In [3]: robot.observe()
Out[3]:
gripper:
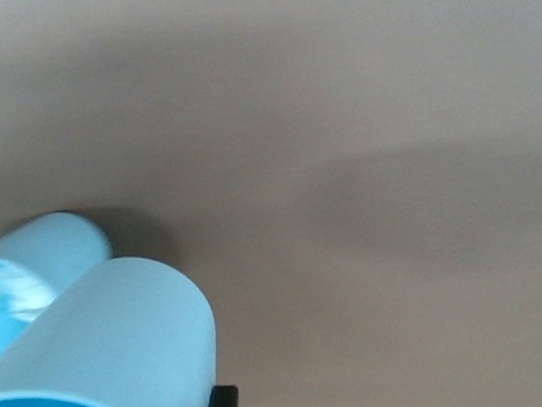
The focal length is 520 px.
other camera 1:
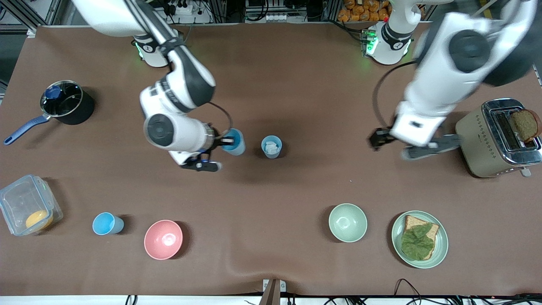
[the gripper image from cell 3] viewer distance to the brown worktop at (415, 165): 29.8 centimeters
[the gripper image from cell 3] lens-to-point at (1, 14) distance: 28.6 centimeters
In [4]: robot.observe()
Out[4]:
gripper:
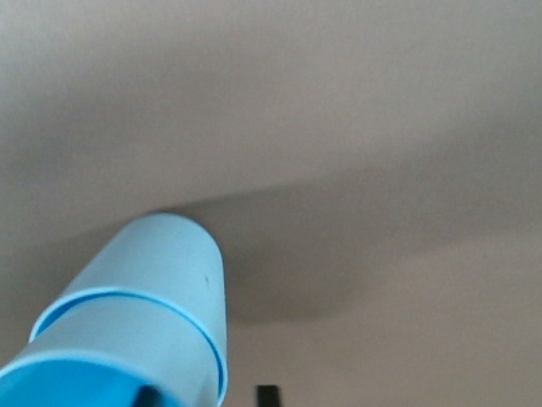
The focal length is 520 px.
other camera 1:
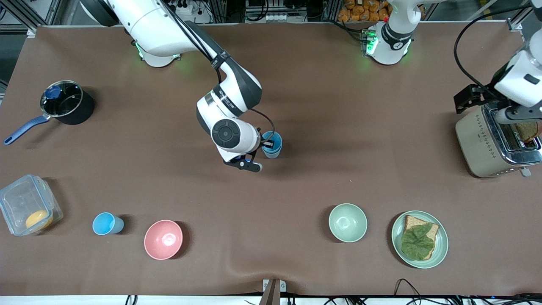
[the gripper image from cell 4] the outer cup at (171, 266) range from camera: 19.7 centimeters
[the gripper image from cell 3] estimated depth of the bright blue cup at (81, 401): 11.5 centimeters
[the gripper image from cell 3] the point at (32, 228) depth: 29.8 centimeters
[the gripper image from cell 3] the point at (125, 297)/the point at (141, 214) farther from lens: the point at (141, 214)
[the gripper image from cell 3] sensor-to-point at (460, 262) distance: 32.0 centimeters
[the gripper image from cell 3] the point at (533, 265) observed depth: 31.5 centimeters
